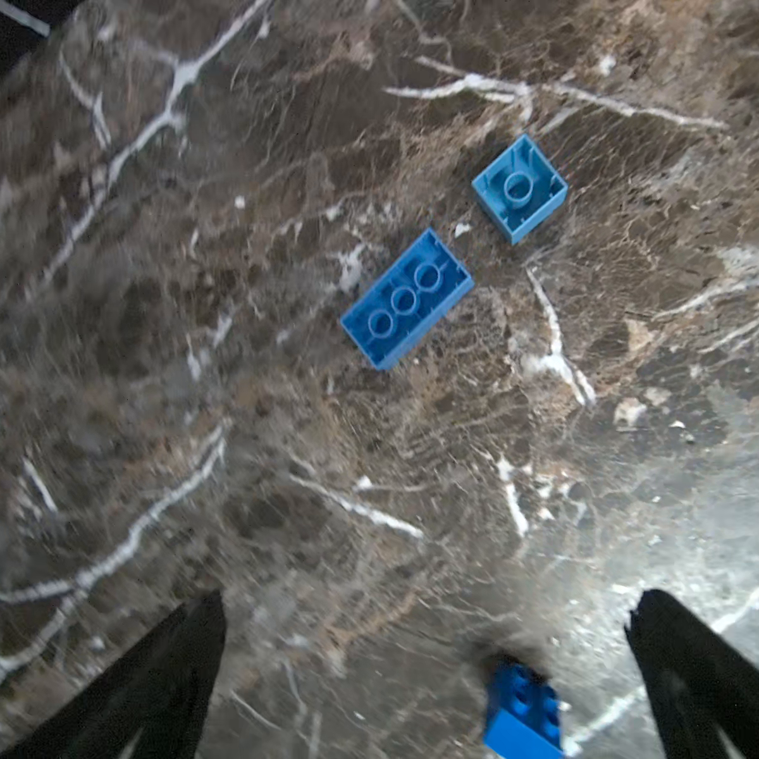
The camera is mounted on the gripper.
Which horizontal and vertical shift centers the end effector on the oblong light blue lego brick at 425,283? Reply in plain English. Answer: 0.2 centimeters to the right and 2.6 centimeters up in the gripper frame.
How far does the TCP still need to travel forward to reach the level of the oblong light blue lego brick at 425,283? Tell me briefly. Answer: Estimated 15.0 centimeters.
